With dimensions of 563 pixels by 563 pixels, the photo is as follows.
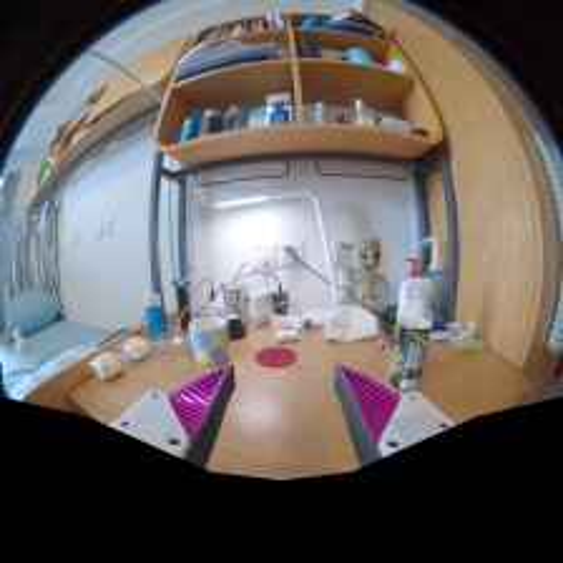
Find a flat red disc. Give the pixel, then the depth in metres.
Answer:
(275, 360), 0.437 metres

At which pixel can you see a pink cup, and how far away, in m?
(207, 338), 0.401 m

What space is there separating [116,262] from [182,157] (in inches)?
24.91

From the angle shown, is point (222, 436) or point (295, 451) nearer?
point (295, 451)

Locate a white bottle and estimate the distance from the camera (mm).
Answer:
(415, 295), 267 mm

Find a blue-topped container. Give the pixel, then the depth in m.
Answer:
[154, 320], 0.497 m

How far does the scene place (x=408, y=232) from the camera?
0.69 m

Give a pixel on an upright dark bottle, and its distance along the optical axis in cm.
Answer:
(410, 355), 26.1 cm

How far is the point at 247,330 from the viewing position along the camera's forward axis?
0.62 m

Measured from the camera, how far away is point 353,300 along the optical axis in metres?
0.70

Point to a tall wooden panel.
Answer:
(491, 214)

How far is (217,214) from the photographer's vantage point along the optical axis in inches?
29.21

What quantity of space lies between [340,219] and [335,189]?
0.11m

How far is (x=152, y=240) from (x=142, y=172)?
1.598 feet

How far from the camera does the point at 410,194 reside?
66.2 centimetres

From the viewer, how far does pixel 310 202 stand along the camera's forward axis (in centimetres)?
70.8

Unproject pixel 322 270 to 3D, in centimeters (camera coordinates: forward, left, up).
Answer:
(73.5, -13.5, 3.4)

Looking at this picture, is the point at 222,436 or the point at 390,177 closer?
the point at 222,436

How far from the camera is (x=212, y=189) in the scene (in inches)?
28.81

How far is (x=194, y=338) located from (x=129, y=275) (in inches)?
26.24

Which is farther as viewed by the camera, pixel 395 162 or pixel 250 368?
pixel 395 162

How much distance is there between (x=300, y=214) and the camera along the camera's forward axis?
0.72 m

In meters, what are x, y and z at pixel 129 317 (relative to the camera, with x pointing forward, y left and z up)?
(0.838, 0.724, -0.178)
